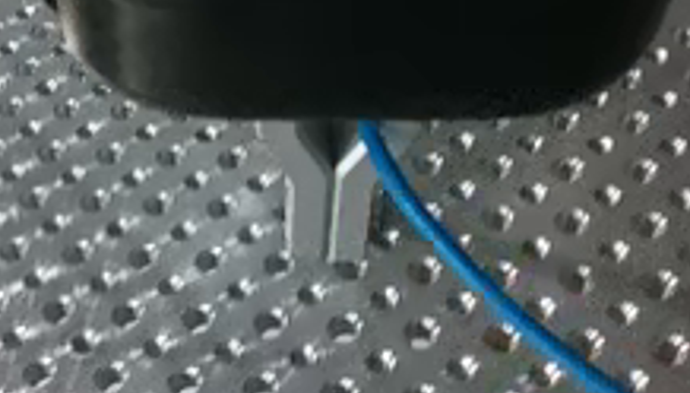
Input: Find which of the point at column 264, row 305 and the point at column 23, row 144 lies farther from the camera.
Output: The point at column 23, row 144
Input: Find which of the point at column 26, row 362 and the point at column 219, row 147 lies farther from the camera.
Output: The point at column 219, row 147
Input: Say the depth of the point at column 606, row 217.
Output: 10.9 inches
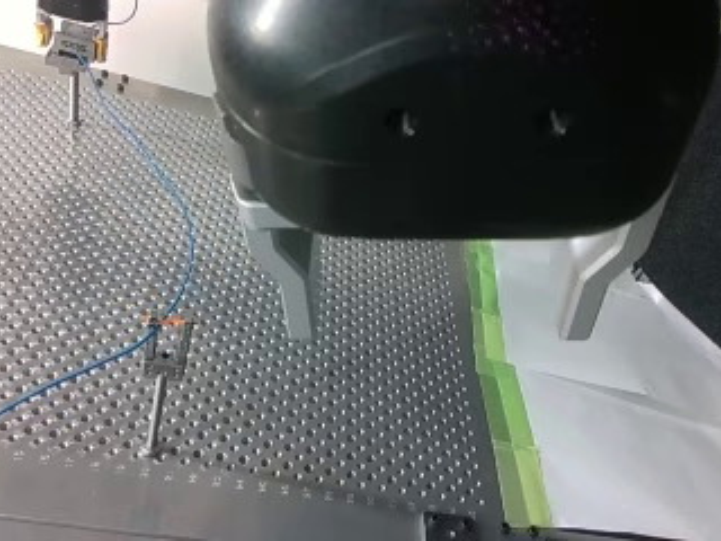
Input: Find which of the point at column 210, row 465 and the point at column 138, row 43 lies farther from the camera.
Output: The point at column 138, row 43
Input: Find which of the point at column 181, row 50 and the point at column 433, row 465 lies farther from the camera.
Output: The point at column 181, row 50
Input: Say the depth of the point at column 298, row 393.
Output: 27.3 inches
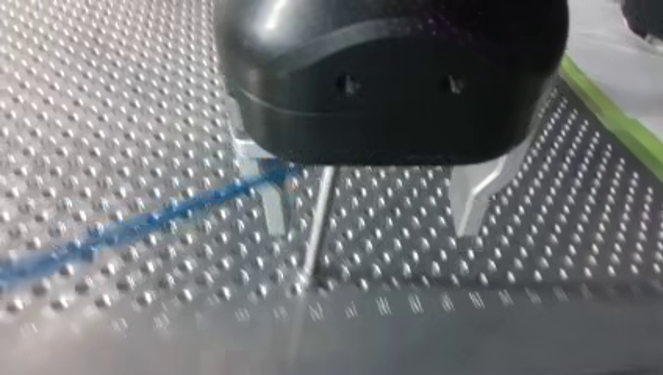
Input: Find which of the point at column 326, row 336 and the point at column 607, row 122 lies farther from the camera.
Output: The point at column 607, row 122
Input: Find which of the point at column 630, row 213 and the point at column 161, row 255 lies farther from the camera.
Output: The point at column 630, row 213
Input: Say the depth of the point at column 507, row 299.
Output: 11.6 inches
